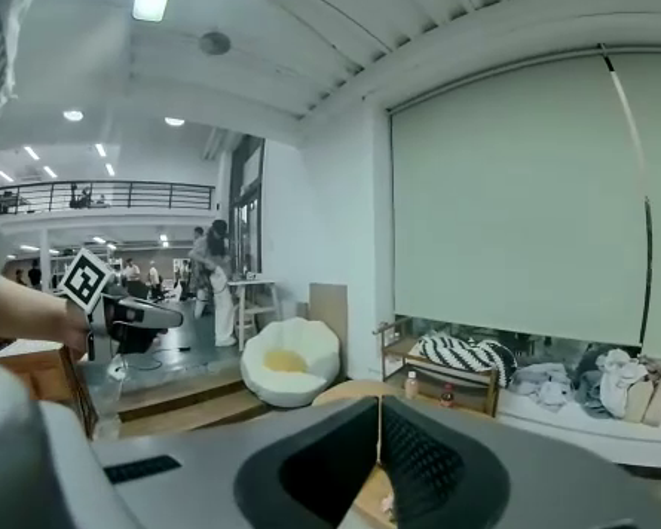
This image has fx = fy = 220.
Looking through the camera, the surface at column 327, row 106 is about 208 cm away.
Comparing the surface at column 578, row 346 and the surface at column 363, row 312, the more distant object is the surface at column 363, row 312.
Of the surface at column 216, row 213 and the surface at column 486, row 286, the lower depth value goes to the surface at column 486, row 286.
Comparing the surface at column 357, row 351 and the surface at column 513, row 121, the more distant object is the surface at column 357, row 351.
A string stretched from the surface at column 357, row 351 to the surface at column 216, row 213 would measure 618 cm.
